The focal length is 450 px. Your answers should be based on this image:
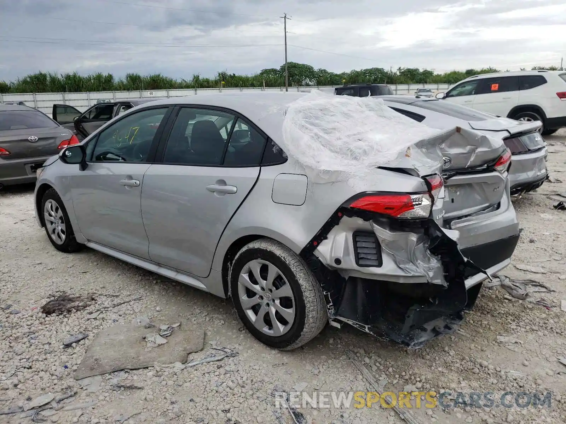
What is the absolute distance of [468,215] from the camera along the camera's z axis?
298 cm

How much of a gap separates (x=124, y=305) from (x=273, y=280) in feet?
4.98

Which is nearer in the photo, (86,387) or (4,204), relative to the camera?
(86,387)

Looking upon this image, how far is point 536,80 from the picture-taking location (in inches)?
441

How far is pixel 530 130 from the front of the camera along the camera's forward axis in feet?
18.1

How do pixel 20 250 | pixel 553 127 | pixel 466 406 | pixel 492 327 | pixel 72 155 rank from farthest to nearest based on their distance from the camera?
pixel 553 127 → pixel 20 250 → pixel 72 155 → pixel 492 327 → pixel 466 406

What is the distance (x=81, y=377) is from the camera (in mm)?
2727

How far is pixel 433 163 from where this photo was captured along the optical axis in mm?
2592

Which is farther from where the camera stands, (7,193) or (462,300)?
(7,193)

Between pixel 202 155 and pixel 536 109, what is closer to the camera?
pixel 202 155

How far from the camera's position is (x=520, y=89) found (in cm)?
1136

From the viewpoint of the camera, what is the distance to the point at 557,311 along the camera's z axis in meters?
3.38

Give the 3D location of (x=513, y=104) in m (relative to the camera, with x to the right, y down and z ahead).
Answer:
(5.82, -2.71, 11.41)

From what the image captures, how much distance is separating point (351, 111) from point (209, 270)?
4.88ft

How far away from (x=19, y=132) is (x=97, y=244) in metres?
4.59

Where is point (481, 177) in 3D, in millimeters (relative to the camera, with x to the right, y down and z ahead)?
(1327, -228, 3023)

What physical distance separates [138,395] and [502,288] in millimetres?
2920

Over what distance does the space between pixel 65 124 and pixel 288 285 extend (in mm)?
12026

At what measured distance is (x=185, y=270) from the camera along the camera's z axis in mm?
3340

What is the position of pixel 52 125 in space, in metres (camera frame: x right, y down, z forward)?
(-4.24, -1.59, 8.31)

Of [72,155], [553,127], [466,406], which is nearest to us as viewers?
[466,406]

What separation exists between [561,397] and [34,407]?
2.89 meters

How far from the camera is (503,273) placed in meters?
4.05
